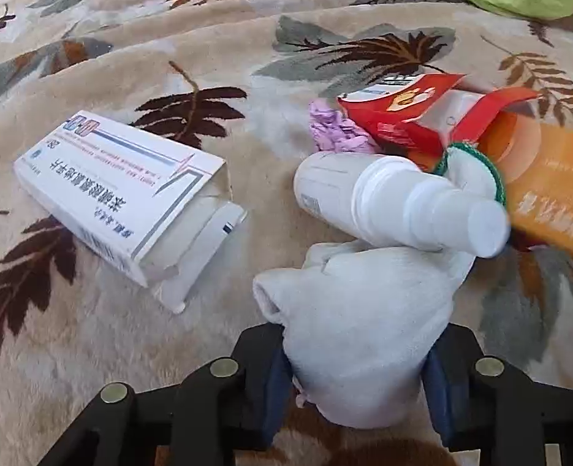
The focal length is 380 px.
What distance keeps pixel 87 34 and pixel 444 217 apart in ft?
0.95

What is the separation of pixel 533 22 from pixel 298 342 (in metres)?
0.52

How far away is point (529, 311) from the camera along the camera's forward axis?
13.9cm

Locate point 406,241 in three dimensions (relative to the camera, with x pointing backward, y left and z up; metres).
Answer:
(-0.100, -0.033, -0.003)

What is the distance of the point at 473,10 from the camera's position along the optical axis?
34.8 centimetres

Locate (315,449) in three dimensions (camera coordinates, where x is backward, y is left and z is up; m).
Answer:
(-0.108, -0.006, -0.070)

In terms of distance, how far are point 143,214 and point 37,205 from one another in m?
0.08

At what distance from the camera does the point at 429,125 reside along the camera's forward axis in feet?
0.48

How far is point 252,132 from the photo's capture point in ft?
0.62

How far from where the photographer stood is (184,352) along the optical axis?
4.96 inches

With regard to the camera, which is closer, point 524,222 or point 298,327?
point 298,327

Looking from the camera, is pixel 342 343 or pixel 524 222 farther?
pixel 524 222

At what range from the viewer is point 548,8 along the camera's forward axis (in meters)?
0.35

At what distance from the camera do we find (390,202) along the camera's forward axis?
4.03 inches

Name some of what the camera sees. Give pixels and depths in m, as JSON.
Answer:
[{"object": "white bottle", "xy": [398, 210], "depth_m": 0.100}, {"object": "orange box", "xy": [568, 189], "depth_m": 0.103}, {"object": "white box", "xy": [126, 189], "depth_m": 0.133}, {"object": "purple scrap", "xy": [334, 130], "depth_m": 0.164}, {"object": "red wrapper", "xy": [409, 109], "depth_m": 0.157}, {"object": "white sock", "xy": [365, 330], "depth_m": 0.087}]

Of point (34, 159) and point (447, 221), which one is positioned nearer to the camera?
point (447, 221)

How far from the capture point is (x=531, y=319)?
13.7 centimetres

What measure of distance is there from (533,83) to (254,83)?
0.24m
